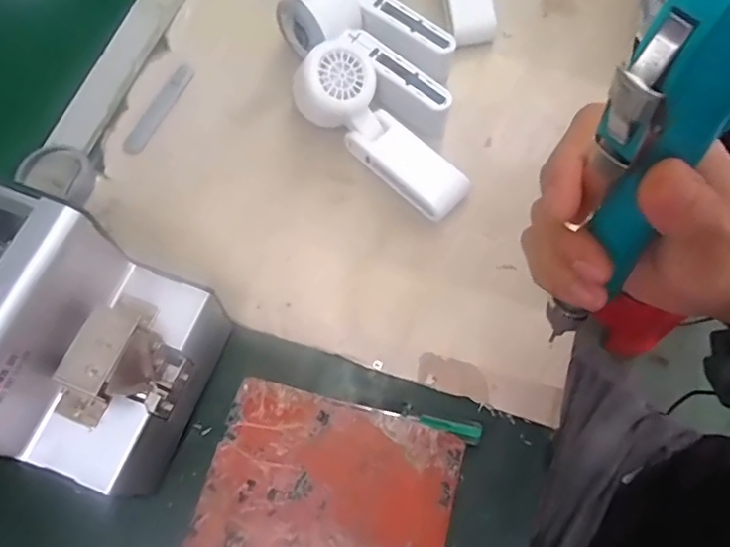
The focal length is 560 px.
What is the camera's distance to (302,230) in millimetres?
434

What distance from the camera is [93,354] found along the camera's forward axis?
0.974 feet

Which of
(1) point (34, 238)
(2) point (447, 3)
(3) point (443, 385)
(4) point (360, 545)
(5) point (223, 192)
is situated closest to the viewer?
(1) point (34, 238)

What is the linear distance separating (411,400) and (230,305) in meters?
0.146

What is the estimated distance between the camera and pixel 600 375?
0.542 m

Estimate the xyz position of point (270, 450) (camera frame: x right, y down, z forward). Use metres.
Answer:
(-0.057, 0.107, 0.340)

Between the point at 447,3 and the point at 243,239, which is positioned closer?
the point at 243,239

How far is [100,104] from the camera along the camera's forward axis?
1.548 feet

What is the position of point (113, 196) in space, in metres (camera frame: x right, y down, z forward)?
(-0.198, -0.061, 0.446)

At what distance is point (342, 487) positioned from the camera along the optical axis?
13.17 inches

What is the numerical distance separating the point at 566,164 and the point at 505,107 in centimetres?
27.0

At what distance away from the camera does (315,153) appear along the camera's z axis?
18.18 inches

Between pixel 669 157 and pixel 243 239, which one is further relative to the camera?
pixel 243 239

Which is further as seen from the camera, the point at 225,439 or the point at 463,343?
the point at 463,343

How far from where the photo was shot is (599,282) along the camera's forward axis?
0.244m

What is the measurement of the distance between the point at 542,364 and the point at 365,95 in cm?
23.9

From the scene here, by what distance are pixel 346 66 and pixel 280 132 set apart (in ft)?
0.271

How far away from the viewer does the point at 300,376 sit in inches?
15.55

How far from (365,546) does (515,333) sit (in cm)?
18.1

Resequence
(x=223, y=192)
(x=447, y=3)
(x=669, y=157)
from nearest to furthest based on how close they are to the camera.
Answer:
(x=669, y=157) < (x=223, y=192) < (x=447, y=3)

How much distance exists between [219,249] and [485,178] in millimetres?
217

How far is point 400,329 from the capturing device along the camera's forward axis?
0.410 meters

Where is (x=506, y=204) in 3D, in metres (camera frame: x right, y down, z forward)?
(0.113, -0.055, 0.451)
